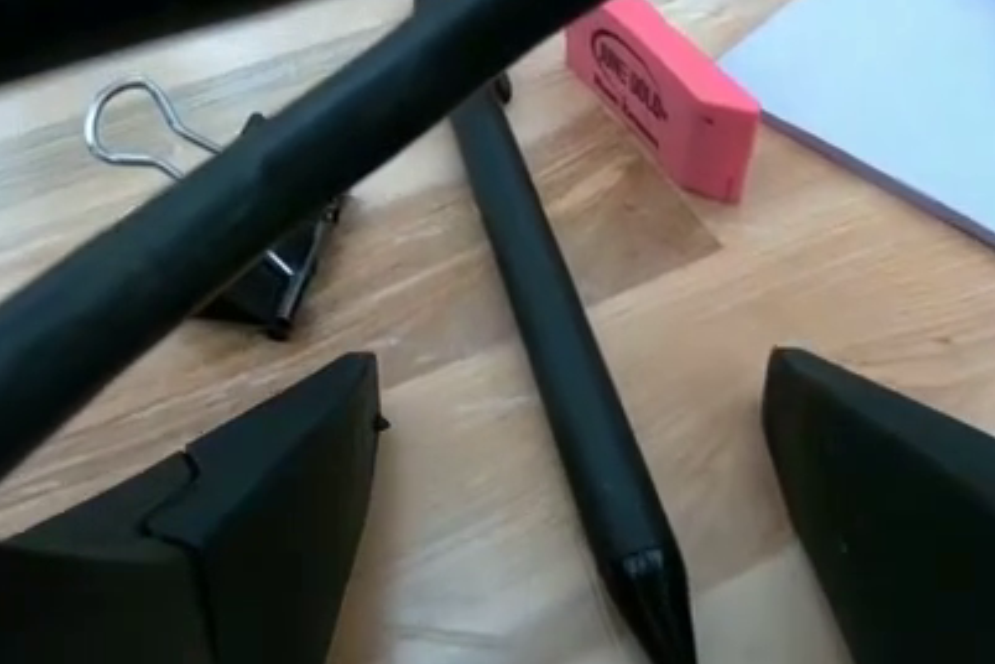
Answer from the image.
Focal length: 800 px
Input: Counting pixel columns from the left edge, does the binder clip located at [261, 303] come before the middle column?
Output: yes
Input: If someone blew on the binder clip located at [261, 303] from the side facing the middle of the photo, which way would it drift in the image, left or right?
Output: left
